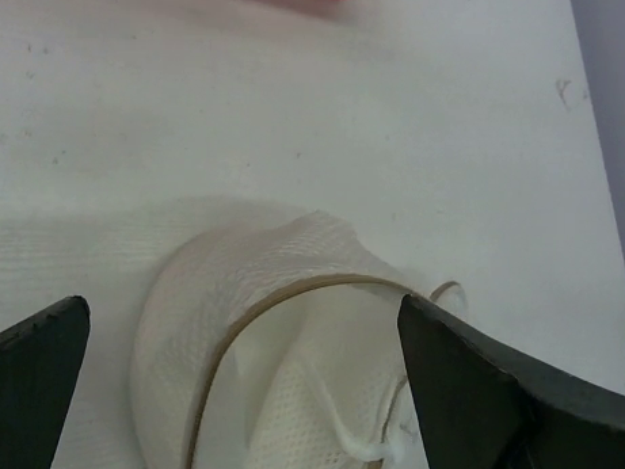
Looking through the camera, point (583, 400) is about 8.1 cm away.
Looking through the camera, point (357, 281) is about 18.0 cm away.
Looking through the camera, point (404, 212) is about 43.0 cm away.
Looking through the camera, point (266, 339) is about 31.6 cm away.
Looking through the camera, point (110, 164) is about 27.1 cm away.
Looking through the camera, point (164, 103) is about 29.9 cm away.
